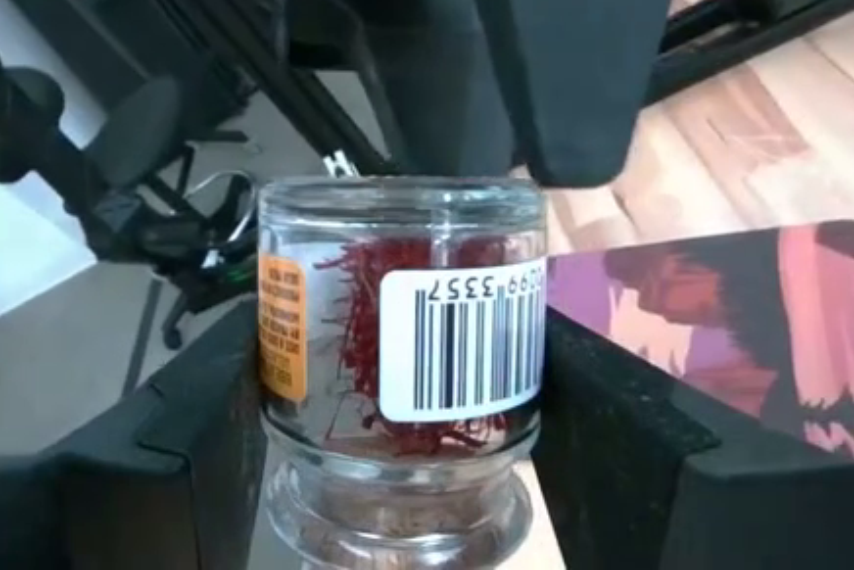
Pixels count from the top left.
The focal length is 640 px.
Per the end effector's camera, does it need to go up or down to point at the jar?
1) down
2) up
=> 2) up
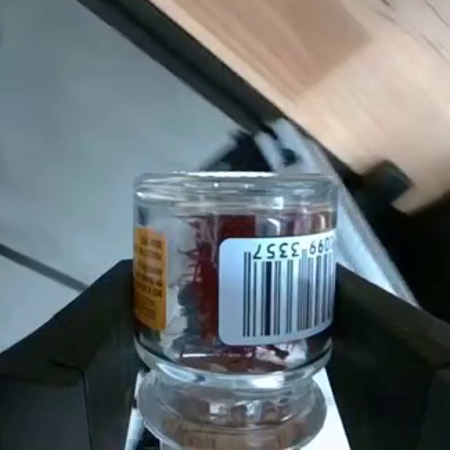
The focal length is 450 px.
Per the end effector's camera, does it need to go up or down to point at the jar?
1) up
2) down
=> 1) up
